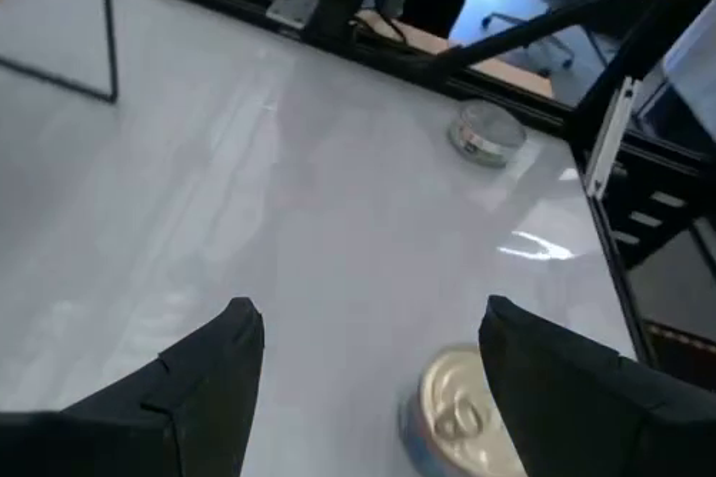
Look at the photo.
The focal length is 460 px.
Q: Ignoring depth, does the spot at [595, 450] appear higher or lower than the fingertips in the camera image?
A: lower
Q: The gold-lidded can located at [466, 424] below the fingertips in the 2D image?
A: yes
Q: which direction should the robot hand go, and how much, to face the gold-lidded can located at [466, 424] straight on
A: 7.3 cm to the right; 14.2 cm down
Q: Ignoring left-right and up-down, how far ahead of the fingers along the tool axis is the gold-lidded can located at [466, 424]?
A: 12.6 cm
